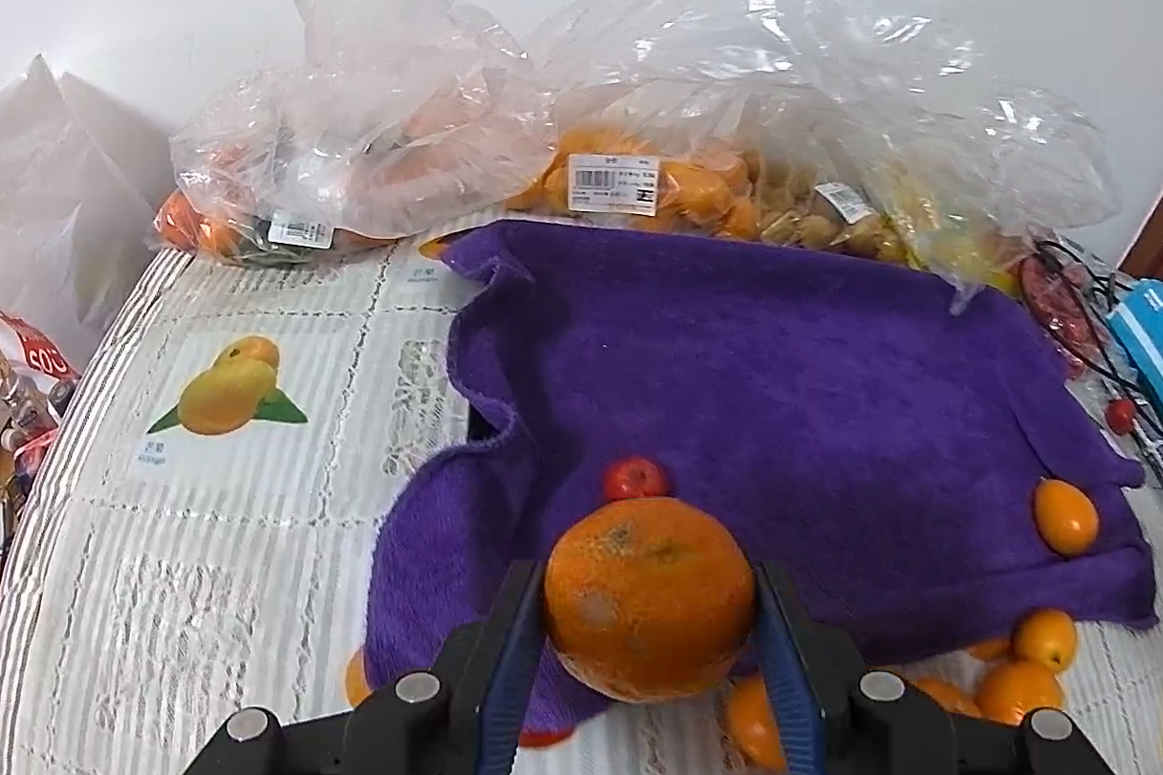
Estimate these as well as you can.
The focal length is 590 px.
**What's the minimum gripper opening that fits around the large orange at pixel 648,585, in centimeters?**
about 3.9 centimeters

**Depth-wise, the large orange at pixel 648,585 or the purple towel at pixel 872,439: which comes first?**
the large orange

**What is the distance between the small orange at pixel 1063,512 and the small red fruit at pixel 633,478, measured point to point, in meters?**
about 0.218 meters

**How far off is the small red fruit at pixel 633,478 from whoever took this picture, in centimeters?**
about 21.5 centimeters

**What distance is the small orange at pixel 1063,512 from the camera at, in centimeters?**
about 24.0 centimeters

